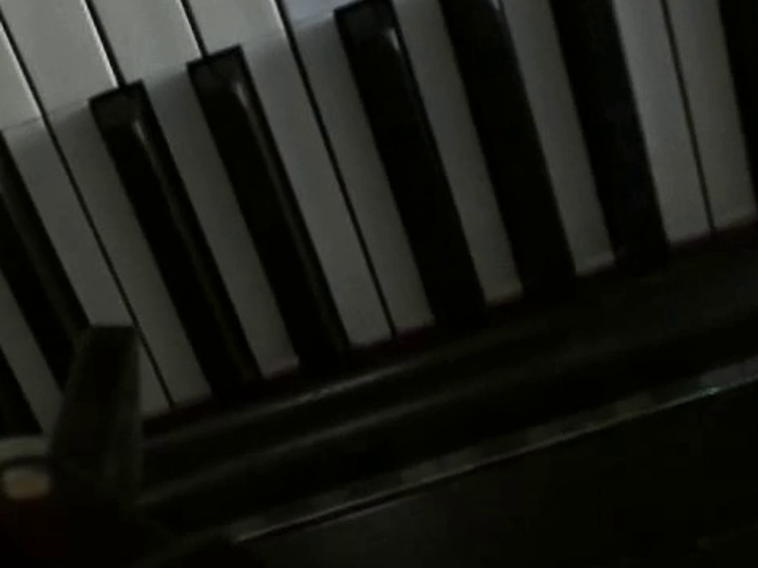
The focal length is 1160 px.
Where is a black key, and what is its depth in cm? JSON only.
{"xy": [365, 19], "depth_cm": 30.0}
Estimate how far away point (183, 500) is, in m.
0.32
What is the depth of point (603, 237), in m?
0.33
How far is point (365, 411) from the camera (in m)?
0.32
